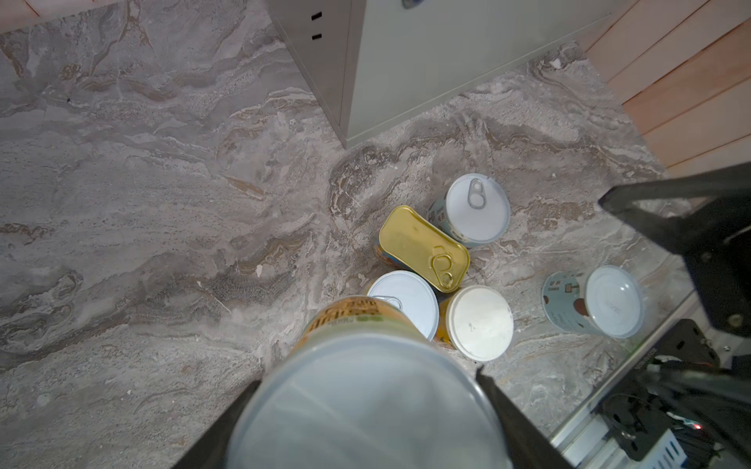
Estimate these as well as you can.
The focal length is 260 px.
what's the real distance the white-topped tin at (479,323) to the blue-grey tin at (589,300)
A) 0.202m B) 0.144m C) 0.283m
B) 0.144m
What does the white-topped tin at (479,323) measure across?
A) 0.044m B) 0.070m
B) 0.070m
Estimate the camera's range to the blue-grey tin at (589,300).
A) 0.289m B) 0.474m C) 0.779m
A) 0.289m
